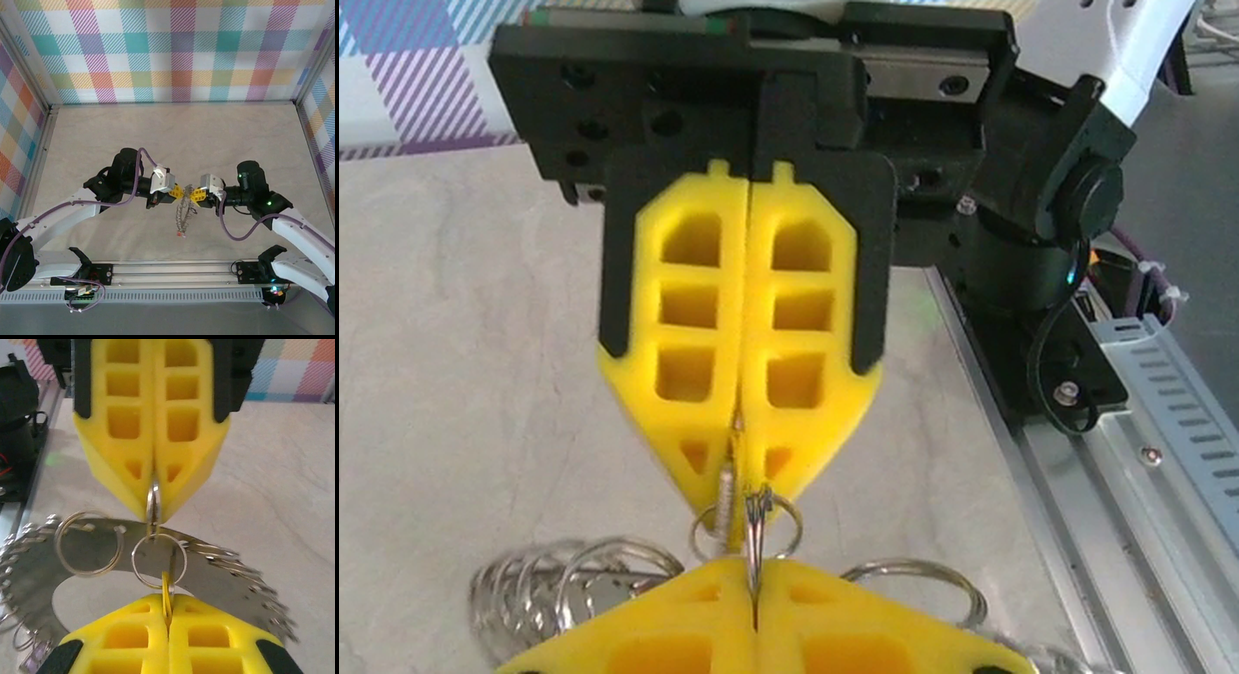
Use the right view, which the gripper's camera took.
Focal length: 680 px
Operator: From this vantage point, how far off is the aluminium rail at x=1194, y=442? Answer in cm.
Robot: 37.4
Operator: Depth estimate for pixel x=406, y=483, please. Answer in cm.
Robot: 35.9
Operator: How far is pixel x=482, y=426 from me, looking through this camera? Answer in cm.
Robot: 38.6
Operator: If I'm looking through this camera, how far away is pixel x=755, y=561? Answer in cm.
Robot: 8.6
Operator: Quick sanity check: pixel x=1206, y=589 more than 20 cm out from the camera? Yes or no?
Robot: Yes.
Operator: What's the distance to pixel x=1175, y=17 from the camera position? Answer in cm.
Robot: 32.3
